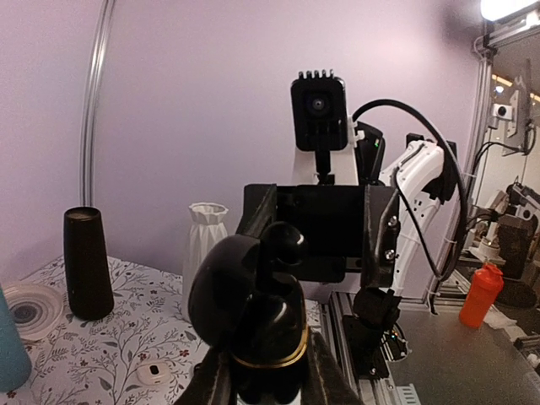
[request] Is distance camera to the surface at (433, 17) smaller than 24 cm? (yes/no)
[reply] no
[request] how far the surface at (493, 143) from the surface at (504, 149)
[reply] I'd say 46 mm.
